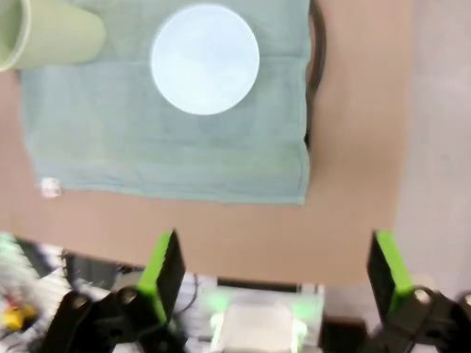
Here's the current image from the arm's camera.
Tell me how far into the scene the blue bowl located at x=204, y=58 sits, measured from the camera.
33.8 cm
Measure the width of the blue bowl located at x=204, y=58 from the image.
11.5 cm
